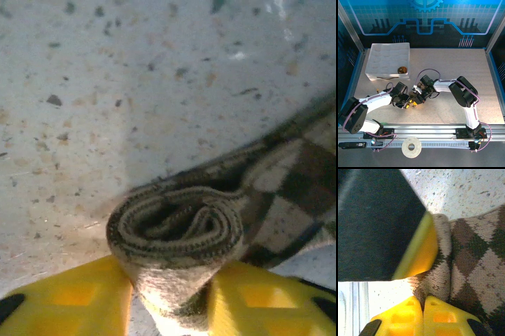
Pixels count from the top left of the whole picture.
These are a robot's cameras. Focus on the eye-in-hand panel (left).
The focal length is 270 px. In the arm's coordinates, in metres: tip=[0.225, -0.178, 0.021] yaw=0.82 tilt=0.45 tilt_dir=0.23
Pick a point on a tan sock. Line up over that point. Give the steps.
Tan sock: at (174, 227)
Where the gripper would land: (167, 267)
Gap right in the image ~ 0.001 m
Gap up in the image ~ 0.022 m
Image right, in the arm's axes = (cos(yaw), sin(yaw)) = (cos(0.82), sin(0.82)) = (0.682, 0.731)
Image up, in the arm's axes = (-sin(yaw), cos(yaw)) = (-0.731, 0.682)
Move = gap right * image right + gap up * image up = 0.001 * (0.682, 0.731) + 0.022 * (-0.731, 0.682) = (-0.015, 0.016) m
Goal = tip + move = (0.225, -0.178) + (-0.015, 0.016) = (0.210, -0.162) m
Length of the move = sqrt((-0.015)**2 + 0.016**2) = 0.022 m
Already lined up (within 0.02 m)? 0.022 >= 0.02, so no
